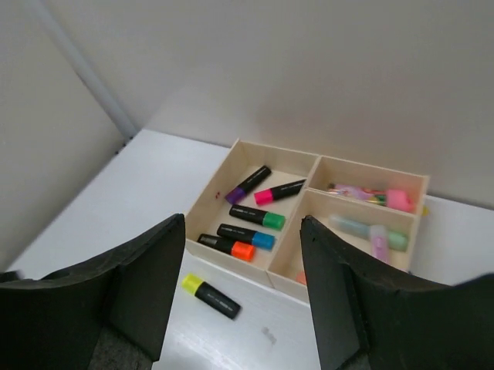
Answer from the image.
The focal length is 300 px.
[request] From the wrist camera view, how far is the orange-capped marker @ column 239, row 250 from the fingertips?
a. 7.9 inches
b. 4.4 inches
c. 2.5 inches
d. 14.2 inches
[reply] d
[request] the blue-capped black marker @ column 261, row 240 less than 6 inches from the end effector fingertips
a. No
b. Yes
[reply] a
